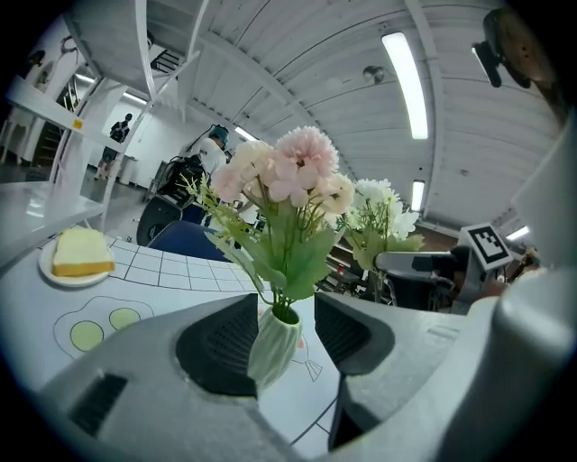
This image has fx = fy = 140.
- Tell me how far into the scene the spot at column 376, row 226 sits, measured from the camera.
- I'd say 8.7 inches.
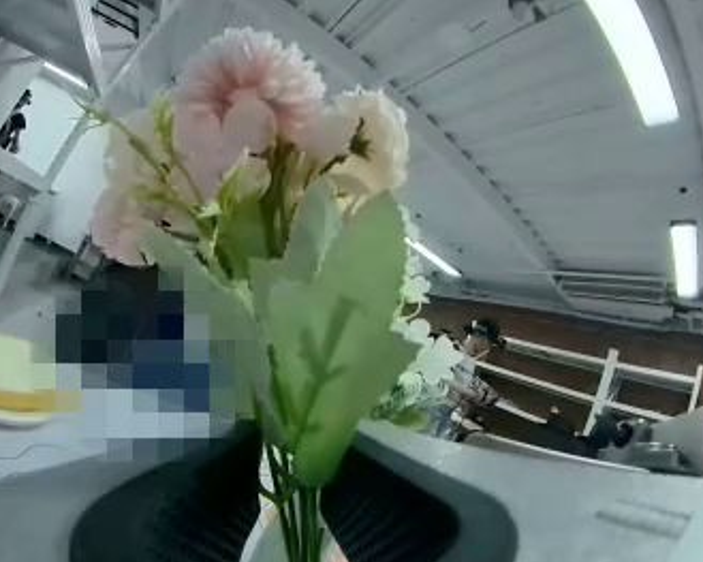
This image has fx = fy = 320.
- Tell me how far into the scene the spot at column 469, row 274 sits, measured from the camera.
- I'd say 184.6 inches.
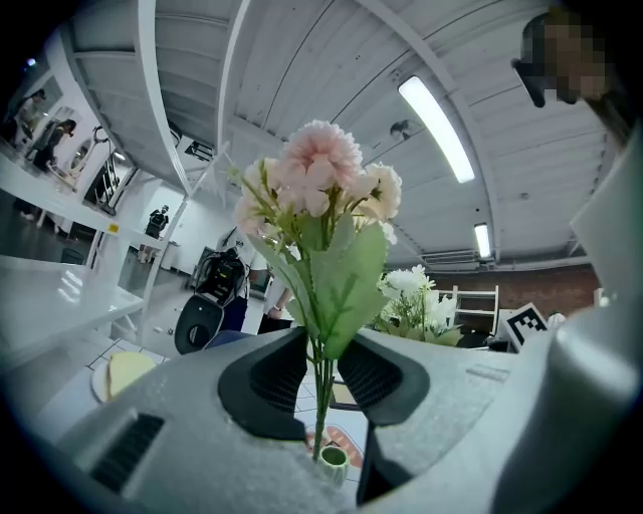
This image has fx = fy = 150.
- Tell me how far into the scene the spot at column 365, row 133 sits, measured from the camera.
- I'd say 58.5 inches.
